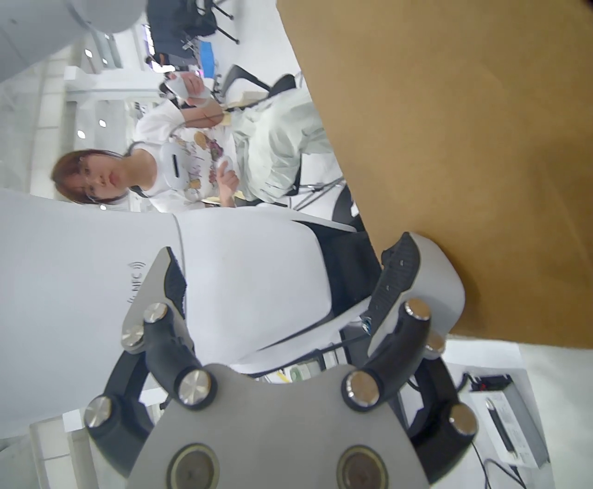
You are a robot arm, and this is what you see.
How far away does pixel (139,87) sit from the point where this was shot?
About 440.0 centimetres.

Tell me if pixel (373,438) is nearer to the camera than 3 centimetres. True or false?
False

how far away is pixel (165,306) from pixel (47,316)
Straight line: 16.4 centimetres.

For this image, determine the depth of pixel (394,316).
I'd say 7.4 centimetres.

